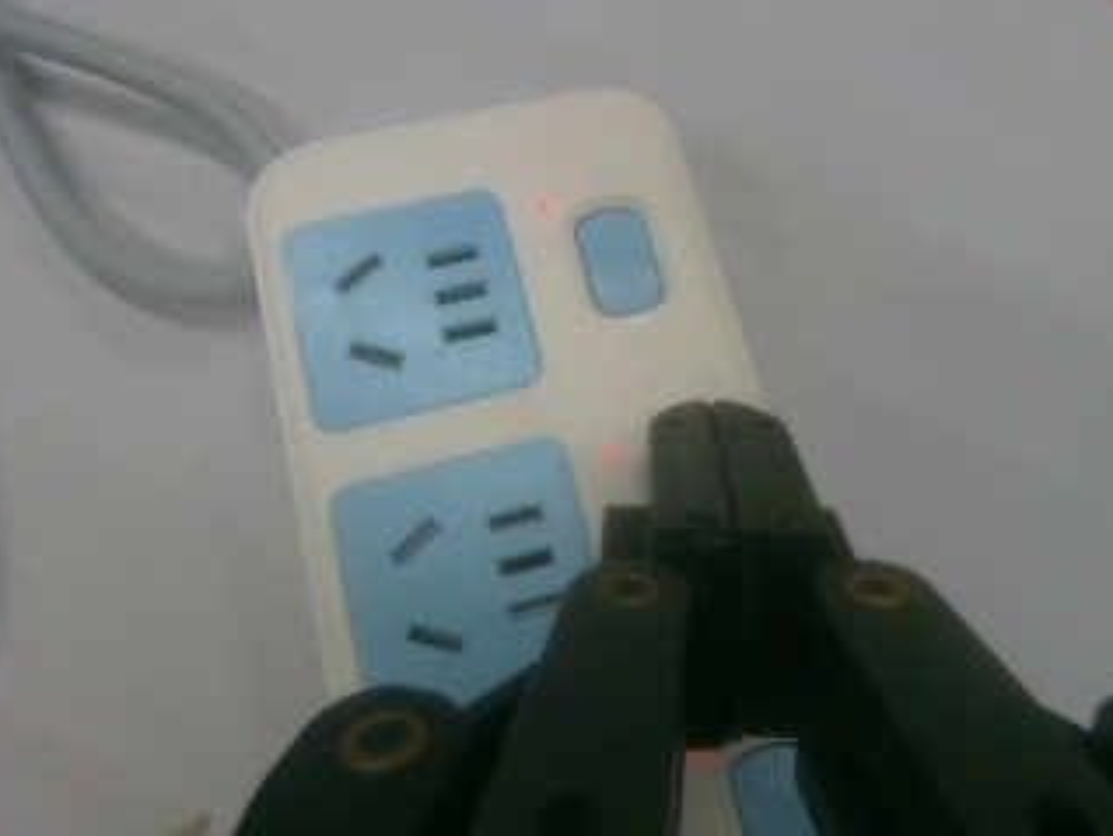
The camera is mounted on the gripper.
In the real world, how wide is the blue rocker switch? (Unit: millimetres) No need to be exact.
11

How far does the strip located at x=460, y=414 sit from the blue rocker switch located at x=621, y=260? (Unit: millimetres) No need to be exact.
35

